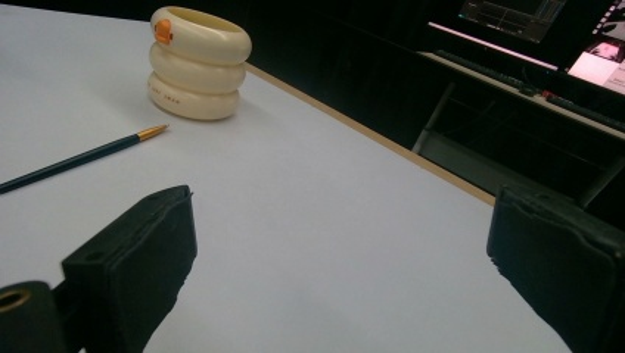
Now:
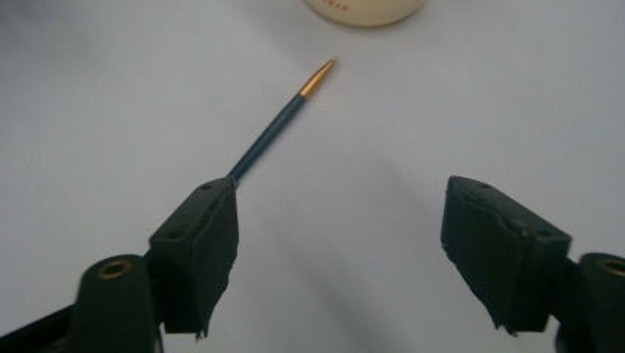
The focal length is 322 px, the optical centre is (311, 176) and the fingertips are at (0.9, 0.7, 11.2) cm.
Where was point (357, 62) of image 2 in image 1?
[183, 132]
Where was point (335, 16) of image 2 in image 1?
[171, 108]
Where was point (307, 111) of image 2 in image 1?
[138, 147]
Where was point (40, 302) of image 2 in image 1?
out of view
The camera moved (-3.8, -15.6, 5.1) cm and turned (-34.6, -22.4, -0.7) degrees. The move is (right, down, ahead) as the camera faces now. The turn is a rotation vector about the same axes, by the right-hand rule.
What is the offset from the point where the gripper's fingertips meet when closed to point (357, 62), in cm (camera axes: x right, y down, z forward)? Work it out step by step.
Match in image 1: (183, 132)
Lens distortion: small
Without the rotation = (183, 132) rotated by (34.6, 22.4, 0.7) degrees = (303, -105)
Shift in y = -105 - 62 = -167 px
Pixels from centre = -105 - 176 = -281 px
Depth = (focal length * move down - pixels from centre * move ahead) / shift = (322 * (-15.6) - (-281) * 5.1) / (-167) = (-5023.2 - (-1433.1)) / (-167) = -3590.1 / (-167) = 21.5 cm
Right of the camera = (x - centre x) * depth / focal length = (357 - 311) * 21.5 / 322 = 3.1 cm
Down from the camera = (y - centre y) * depth / focal length = (62 - 176) * 21.5 / 322 = -7.6 cm
From the fingertips = (right, down, depth) - fingertips = (3.1, -7.6, 21.5) - (0.9, 0.7, 11.2) = (2.2, -8.3, 10.3) cm
If I closed now, would that point be between the fingertips? no
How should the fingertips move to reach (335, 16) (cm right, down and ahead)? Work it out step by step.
Match in image 1: (171, 108)
Lens distortion: small
Without the rotation = (171, 108) rotated by (34.6, 22.4, 0.7) degrees = (285, -142)
Shift in y = -142 - 16 = -158 px
Pixels from centre = -142 - 176 = -318 px
Depth = (focal length * move down - pixels from centre * move ahead) / shift = (322 * (-15.6) - (-318) * 5.1) / (-158) = (-5023.2 - (-1621.8)) / (-158) = -3401.4 / (-158) = 21.5 cm
Right of the camera = (x - centre x) * depth / focal length = (335 - 311) * 21.5 / 322 = 1.6 cm
Down from the camera = (y - centre y) * depth / focal length = (16 - 176) * 21.5 / 322 = -10.7 cm
From the fingertips = (right, down, depth) - fingertips = (1.6, -10.7, 21.5) - (0.9, 0.7, 11.2) = (0.7, -11.4, 10.3) cm
If I closed now, would that point be between the fingertips? no
